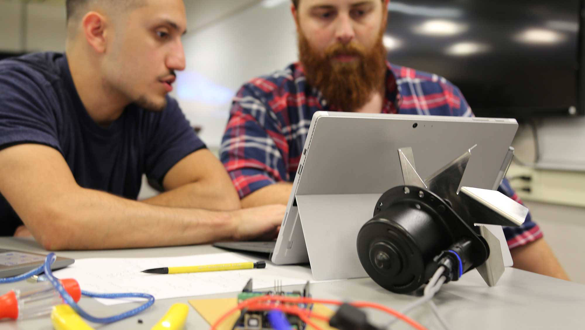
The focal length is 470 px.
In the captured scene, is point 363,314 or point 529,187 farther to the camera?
point 529,187

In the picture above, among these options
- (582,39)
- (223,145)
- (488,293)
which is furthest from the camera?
(582,39)

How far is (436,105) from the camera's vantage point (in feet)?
4.57

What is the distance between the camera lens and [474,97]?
2312mm

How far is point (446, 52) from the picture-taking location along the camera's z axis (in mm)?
2410

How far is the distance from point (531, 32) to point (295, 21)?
1.14m

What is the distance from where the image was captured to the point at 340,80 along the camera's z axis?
4.57ft

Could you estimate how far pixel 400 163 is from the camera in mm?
668

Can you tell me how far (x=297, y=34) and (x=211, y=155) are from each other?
524 millimetres

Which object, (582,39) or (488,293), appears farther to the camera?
(582,39)

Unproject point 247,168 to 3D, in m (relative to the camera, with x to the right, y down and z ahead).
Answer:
(-0.12, 0.01, 1.26)

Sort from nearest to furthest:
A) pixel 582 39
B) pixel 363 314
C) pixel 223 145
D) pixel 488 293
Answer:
1. pixel 363 314
2. pixel 488 293
3. pixel 223 145
4. pixel 582 39

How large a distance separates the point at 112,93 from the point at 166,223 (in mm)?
545

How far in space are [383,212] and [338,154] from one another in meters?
0.11

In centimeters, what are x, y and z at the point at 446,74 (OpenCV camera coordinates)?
(80, -47, 242)

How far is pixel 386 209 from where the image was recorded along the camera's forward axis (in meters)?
0.58

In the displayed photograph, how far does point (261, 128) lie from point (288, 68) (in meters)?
0.27

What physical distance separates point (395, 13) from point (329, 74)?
5.11 feet

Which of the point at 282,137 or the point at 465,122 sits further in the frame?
the point at 282,137

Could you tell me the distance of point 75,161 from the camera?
1.21m

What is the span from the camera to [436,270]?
1.74 feet

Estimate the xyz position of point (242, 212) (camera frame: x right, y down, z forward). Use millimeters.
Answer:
(-105, 99, 971)

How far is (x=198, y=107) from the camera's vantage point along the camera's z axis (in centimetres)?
594
